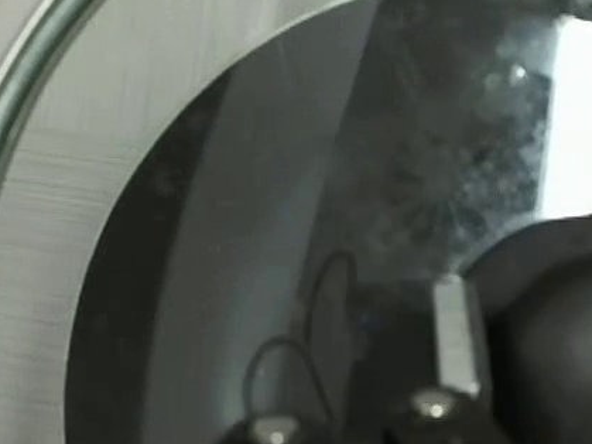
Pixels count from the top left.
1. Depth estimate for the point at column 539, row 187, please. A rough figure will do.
Approx. 0.21 meters.
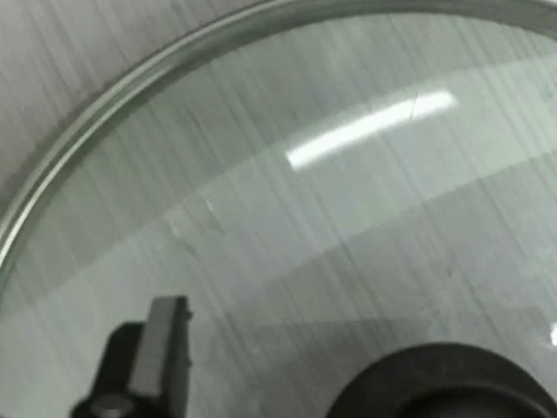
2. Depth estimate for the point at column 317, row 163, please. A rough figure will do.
Approx. 0.23 meters.
